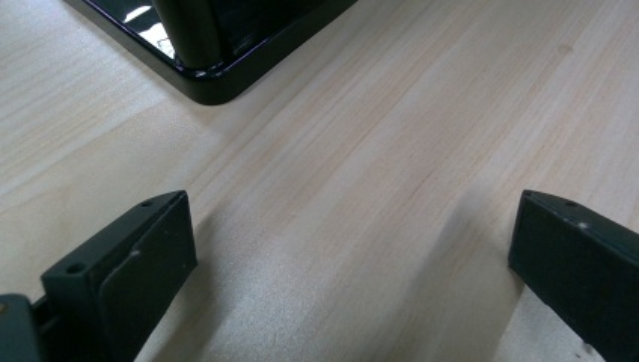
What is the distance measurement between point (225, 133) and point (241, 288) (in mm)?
54

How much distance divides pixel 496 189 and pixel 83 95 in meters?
0.154

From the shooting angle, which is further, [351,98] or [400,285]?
[351,98]

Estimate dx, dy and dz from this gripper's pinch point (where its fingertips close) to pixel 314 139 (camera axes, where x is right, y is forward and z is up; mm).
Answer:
(-12, 3, 22)

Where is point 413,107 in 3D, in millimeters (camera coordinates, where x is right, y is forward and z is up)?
(35, 123, 28)

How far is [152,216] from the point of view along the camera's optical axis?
70 millimetres

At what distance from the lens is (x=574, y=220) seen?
0.222ft

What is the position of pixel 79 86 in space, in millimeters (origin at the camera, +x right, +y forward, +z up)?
(-94, 126, 37)

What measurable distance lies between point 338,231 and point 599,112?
0.363ft

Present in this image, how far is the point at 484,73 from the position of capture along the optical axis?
13.1 cm

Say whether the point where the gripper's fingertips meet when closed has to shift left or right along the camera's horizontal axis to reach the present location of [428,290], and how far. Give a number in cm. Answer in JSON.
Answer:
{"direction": "right", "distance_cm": 2.2}

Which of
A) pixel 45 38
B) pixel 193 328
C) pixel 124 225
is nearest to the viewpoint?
pixel 124 225

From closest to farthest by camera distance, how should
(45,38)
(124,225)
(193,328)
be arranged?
1. (124,225)
2. (193,328)
3. (45,38)

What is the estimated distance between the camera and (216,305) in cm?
9.1

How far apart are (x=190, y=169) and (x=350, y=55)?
0.078 metres

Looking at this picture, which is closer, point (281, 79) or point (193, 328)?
point (193, 328)

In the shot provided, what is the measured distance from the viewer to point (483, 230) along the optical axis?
10.2 centimetres

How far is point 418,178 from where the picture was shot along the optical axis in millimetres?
110

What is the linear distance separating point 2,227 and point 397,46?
0.503 ft

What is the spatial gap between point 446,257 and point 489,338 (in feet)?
0.077

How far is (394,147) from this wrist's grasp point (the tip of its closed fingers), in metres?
0.025

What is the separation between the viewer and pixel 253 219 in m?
0.103

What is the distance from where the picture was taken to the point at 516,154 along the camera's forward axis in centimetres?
11.4

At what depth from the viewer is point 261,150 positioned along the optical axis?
11.4 centimetres

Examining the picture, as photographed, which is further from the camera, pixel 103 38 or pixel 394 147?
pixel 103 38

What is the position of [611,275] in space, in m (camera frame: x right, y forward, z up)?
(0.054, 0.060, -0.017)

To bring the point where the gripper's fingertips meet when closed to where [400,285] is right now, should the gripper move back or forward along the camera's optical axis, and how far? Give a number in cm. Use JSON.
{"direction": "back", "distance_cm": 1.9}
